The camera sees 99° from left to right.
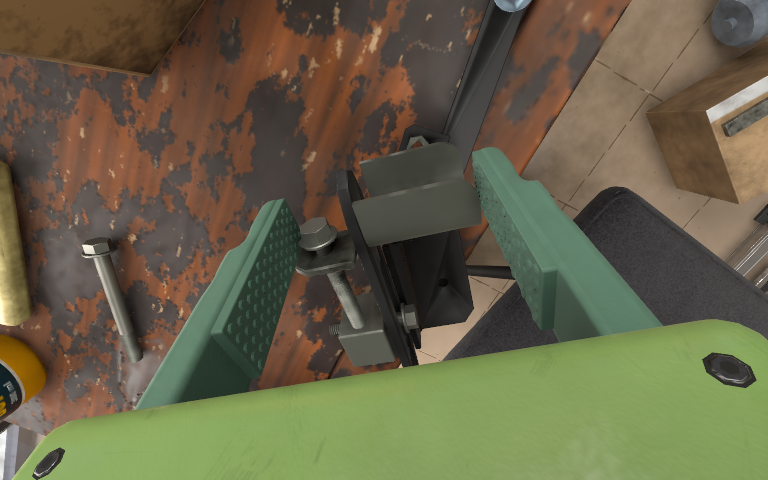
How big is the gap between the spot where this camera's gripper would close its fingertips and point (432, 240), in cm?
8.9

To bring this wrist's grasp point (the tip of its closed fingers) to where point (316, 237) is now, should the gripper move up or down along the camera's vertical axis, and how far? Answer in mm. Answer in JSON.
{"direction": "down", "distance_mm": 19}

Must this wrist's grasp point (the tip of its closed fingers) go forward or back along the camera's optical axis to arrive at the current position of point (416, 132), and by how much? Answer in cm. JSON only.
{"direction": "forward", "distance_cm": 4.4}

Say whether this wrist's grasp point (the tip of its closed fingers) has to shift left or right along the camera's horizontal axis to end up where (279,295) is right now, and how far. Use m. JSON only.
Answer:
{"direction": "left", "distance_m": 0.036}

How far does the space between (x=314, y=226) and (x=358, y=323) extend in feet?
0.200

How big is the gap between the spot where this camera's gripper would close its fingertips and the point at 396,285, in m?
0.069

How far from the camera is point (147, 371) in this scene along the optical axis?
0.287 m

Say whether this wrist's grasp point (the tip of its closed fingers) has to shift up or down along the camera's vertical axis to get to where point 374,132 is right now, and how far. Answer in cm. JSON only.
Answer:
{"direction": "up", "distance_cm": 4.7}

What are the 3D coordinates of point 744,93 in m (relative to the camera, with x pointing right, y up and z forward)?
(0.729, 0.296, 0.670)

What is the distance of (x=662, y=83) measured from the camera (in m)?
0.838

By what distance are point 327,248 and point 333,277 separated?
0.016m

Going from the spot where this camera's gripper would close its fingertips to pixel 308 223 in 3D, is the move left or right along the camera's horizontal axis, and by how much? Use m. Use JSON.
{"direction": "left", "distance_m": 0.031}

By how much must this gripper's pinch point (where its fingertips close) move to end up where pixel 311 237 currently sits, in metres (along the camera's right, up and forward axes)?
(-0.029, -0.019, -0.008)

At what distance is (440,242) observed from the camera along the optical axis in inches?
8.83

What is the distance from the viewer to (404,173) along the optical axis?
16.8cm

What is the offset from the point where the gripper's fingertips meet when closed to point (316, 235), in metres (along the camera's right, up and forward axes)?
(-0.026, -0.019, -0.009)

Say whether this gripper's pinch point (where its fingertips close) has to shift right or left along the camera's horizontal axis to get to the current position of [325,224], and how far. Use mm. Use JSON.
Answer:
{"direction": "left", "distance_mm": 23}

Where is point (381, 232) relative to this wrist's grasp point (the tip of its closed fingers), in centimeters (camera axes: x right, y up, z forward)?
(0.0, -1.7, -0.5)

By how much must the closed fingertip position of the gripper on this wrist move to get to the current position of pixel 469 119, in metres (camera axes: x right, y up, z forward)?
(0.052, 0.051, 0.052)
